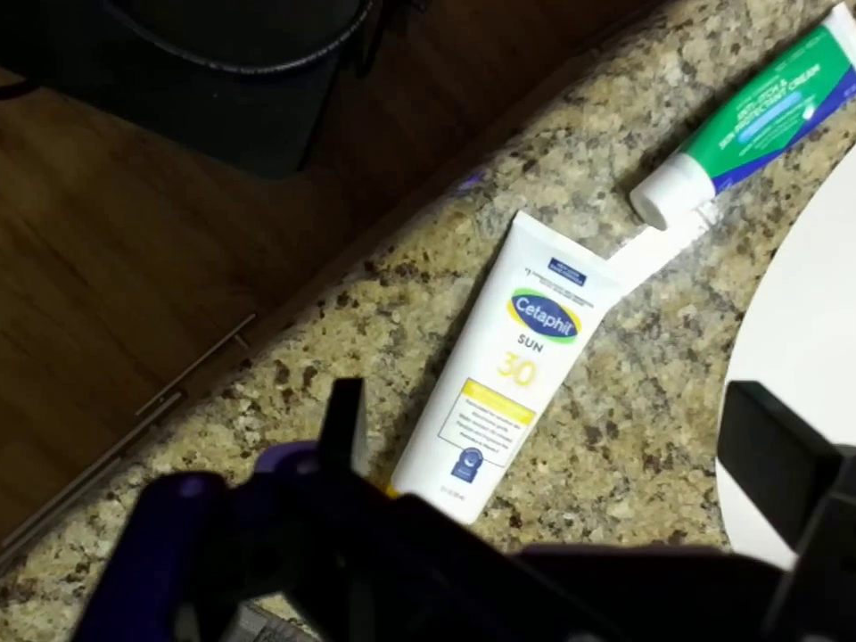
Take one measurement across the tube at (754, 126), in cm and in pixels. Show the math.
True size: about 3.0 cm
Endpoints: (733, 97), (776, 157)
Size in the image = sqrt((776 - 733)^2 + (157 - 97)^2) = 74 px
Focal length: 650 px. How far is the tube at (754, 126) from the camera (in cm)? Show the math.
Distance from the camera = focal length * true size / size in the image = 650 * 3.0 / 74 = 26.4 cm
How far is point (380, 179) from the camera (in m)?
1.09
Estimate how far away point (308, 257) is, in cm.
111.4
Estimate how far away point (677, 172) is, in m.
0.27
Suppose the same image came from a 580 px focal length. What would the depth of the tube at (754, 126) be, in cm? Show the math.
Distance from the camera = focal length * true size / size in the image = 580 * 3.0 / 74 = 23.5 cm
